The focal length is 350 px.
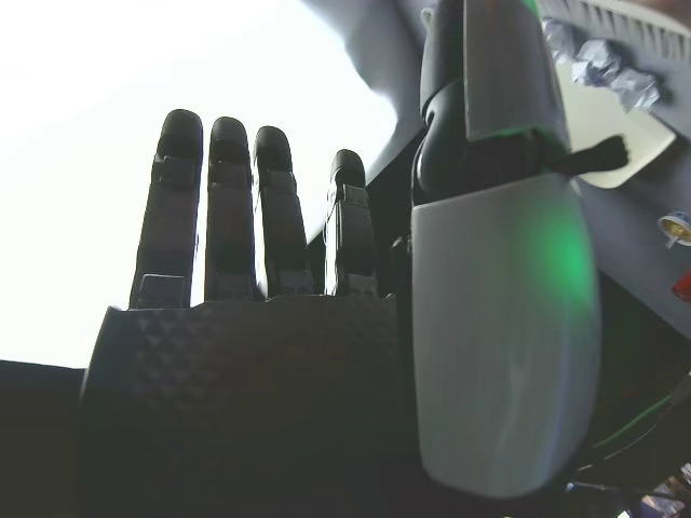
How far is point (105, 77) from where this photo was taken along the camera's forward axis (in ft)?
1.237

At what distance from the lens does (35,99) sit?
1.176 feet

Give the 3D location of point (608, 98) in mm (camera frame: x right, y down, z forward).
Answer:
(243, -167, 304)

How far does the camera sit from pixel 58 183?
0.425m

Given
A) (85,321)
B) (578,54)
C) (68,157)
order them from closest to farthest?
1. (578,54)
2. (68,157)
3. (85,321)

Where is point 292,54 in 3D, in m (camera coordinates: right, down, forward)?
(-0.074, -0.301, 0.453)

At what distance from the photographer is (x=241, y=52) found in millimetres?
424

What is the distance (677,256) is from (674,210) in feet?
0.332

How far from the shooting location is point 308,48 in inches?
17.93

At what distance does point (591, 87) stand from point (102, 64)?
0.516 meters

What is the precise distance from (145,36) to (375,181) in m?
0.413

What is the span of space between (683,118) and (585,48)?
97mm

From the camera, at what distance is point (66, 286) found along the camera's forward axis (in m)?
0.520

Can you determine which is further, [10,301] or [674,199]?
[10,301]

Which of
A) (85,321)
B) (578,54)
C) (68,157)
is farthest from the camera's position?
(85,321)

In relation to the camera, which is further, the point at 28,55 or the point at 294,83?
the point at 294,83

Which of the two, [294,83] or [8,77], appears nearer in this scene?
[8,77]

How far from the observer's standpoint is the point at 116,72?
0.380 metres

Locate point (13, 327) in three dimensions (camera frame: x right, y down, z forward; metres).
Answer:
(-0.538, 0.079, 0.523)

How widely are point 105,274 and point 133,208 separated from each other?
131 mm

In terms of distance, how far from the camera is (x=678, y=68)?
0.227 metres

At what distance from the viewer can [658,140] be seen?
0.967ft

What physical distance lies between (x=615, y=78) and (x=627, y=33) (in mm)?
35
